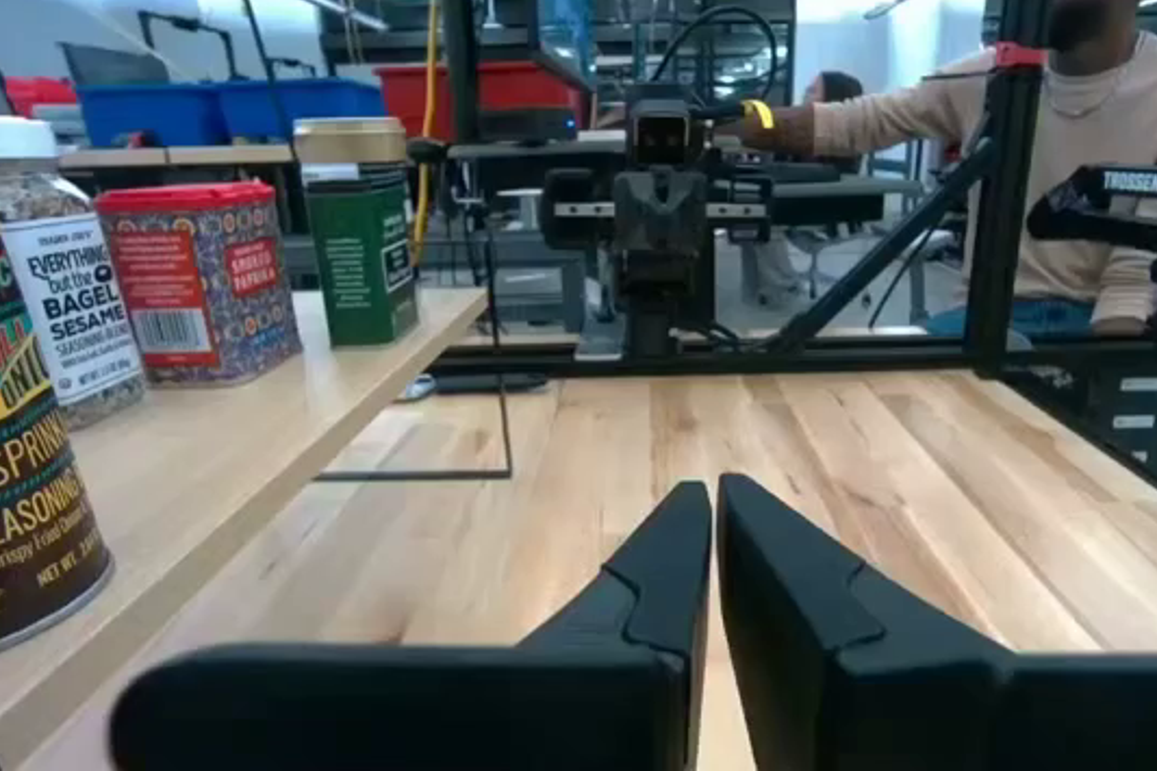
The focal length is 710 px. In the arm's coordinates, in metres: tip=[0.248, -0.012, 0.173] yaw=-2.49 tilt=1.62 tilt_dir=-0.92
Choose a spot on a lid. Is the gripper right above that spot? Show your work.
Lid: at (183, 196)
Going straight down, the gripper lands: below the picture
Gap right in the picture ≈ -0.198 m
Gap up in the picture ≈ 0.191 m
Picture right, in the arm's axes = (cos(yaw), sin(yaw)) = (cos(-2.49), sin(-2.49)) = (-0.795, -0.606)
Picture up, in the arm's axes = (-sin(yaw), cos(yaw)) = (0.606, -0.795)
Move = gap right × picture right + gap up × picture up = -0.198 × (-0.795, -0.606) + 0.191 × (0.606, -0.795) = (0.273, -0.032) m
Goal = tip + move = (0.248, -0.012) + (0.273, -0.032) = (0.521, -0.044) m
Length of the move = √(0.273² + (-0.032)²) = 0.275 m
Lined up (within 0.02 m)? 0.275 ≥ 0.02, so no
